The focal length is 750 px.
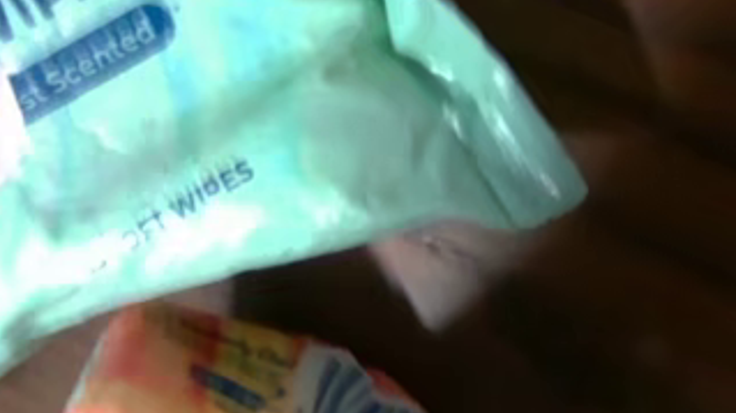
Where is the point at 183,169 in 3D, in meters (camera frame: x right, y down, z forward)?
(-0.019, -0.004, 0.078)

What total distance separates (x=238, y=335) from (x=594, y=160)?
0.05m

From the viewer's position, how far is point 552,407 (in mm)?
102

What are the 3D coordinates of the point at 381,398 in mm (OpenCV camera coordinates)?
(2, 23, 90)

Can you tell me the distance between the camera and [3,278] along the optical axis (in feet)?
0.28

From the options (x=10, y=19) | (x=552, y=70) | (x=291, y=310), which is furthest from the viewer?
(x=291, y=310)

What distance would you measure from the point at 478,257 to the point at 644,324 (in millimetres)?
24

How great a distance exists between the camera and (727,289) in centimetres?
9.1

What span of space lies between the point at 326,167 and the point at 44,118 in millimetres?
29

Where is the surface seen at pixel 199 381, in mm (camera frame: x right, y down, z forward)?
(-20, 21, 89)

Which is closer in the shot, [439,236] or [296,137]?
[296,137]

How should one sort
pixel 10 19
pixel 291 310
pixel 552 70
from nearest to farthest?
1. pixel 10 19
2. pixel 552 70
3. pixel 291 310

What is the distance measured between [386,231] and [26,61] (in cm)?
4.0

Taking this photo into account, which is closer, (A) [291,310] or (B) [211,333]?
(B) [211,333]

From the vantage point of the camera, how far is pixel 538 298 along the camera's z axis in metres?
0.10

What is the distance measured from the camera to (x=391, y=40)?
78mm

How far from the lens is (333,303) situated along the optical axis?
0.370 ft

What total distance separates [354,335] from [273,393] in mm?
27

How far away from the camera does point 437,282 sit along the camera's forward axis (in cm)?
10.6

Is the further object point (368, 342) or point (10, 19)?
point (368, 342)

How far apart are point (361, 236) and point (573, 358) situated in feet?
0.13

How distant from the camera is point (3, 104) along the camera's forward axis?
0.08 metres

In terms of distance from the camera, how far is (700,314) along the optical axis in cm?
9.2
